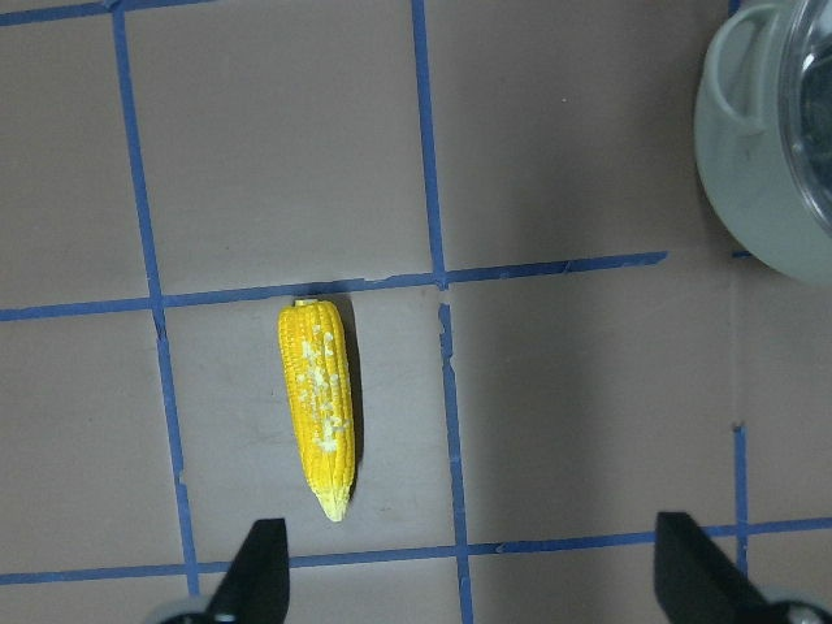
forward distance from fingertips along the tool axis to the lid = 21.8cm
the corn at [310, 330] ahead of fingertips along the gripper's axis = 29.9cm
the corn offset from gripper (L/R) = left 9.8cm
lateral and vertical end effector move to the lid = right 21.5cm, then up 18.6cm
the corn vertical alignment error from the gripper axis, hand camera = up 1.1cm
